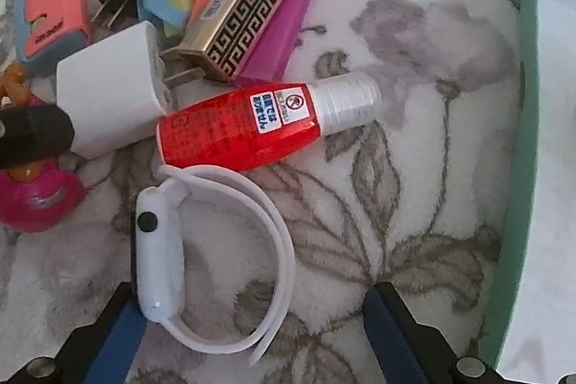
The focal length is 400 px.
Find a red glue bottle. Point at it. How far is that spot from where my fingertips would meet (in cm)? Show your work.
Where the fingertips would meet: pixel (254, 292), depth ≈ 12.9 cm
Red glue bottle: pixel (242, 131), depth ≈ 13.0 cm
Ahead = object depth - fingertip depth = 13.0 - 12.9 = 0.1 cm
Right of the fingertips ≈ -0.4 cm
Down from the fingertips ≈ -5.3 cm
Distance = sqrt(ahead^2 + right^2 + down^2) = sqrt(0.1^2 + (-0.4)^2 + (-5.3)^2) = 5.3 cm
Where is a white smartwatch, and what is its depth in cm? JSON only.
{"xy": [155, 239], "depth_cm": 11.0}
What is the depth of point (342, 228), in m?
0.14
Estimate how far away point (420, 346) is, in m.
0.09
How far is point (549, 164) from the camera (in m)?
0.12
